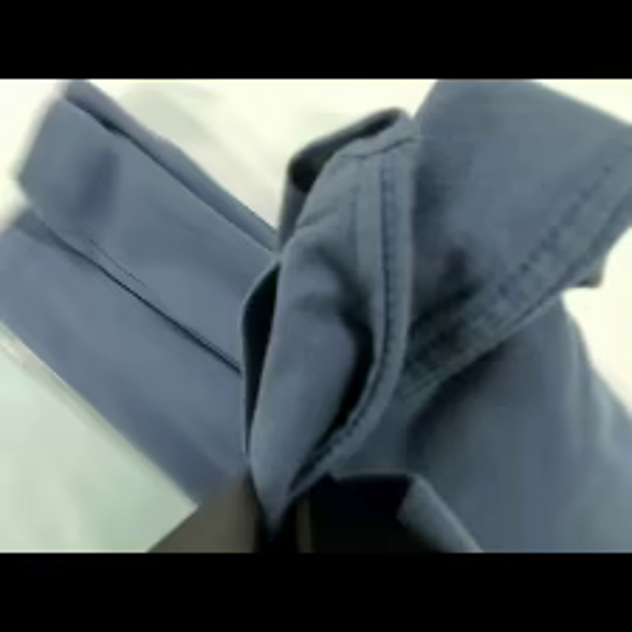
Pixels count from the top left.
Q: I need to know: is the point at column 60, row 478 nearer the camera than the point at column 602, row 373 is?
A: No
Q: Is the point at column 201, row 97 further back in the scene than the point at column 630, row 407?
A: Yes
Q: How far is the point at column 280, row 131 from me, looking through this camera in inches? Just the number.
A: 12.3
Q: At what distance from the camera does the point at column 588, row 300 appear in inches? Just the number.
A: 10.8
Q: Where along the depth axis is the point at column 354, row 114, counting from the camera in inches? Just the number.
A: 11.9
